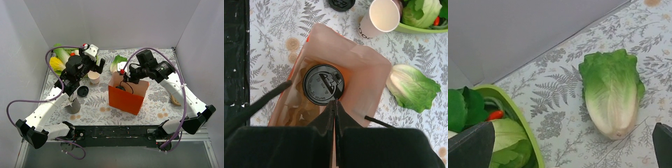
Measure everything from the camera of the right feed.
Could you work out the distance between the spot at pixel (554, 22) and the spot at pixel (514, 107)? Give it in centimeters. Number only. 26.1
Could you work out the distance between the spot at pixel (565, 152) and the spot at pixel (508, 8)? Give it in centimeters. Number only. 32.4
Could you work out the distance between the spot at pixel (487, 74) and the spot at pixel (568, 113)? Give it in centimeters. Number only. 23.3
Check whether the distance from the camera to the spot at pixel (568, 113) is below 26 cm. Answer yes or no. No.
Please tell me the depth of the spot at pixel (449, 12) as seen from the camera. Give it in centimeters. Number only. 54.2
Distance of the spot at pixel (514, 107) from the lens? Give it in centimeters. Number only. 51.9
